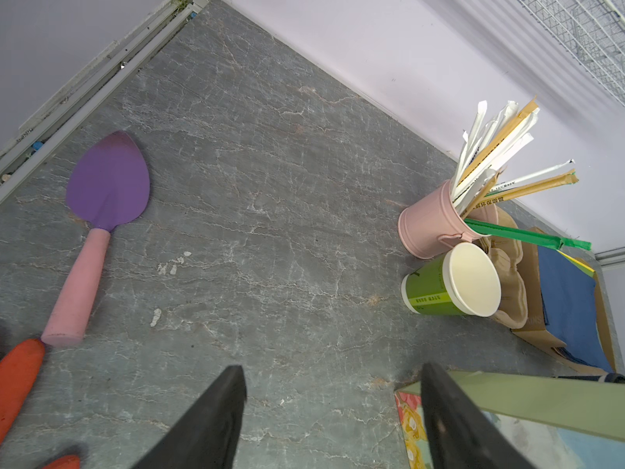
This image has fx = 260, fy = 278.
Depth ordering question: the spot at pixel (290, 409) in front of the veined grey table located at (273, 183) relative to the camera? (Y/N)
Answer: Y
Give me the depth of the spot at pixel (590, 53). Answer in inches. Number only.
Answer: 11.2
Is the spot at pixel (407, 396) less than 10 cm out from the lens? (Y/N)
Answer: N
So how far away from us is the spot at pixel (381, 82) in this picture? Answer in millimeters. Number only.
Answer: 528
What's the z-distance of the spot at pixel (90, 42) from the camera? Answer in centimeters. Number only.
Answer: 37.4
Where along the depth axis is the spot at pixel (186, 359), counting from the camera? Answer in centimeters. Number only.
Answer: 28.4
